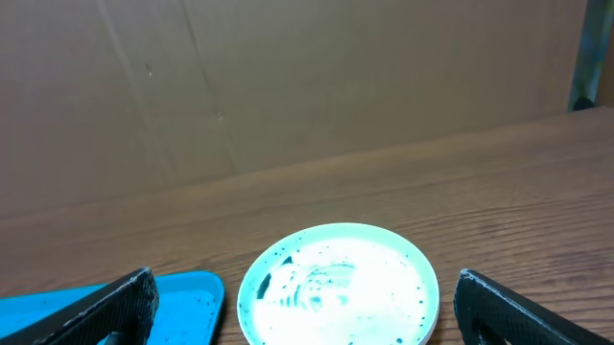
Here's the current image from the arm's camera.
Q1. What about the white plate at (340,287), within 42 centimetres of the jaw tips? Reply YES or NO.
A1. YES.

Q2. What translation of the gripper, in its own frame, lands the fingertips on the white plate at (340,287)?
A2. Right by 3.5 centimetres; down by 16.5 centimetres; forward by 16.4 centimetres.

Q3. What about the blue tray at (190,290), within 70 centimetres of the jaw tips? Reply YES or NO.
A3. YES.

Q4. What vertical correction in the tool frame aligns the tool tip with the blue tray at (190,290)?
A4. Down by 20.6 centimetres.

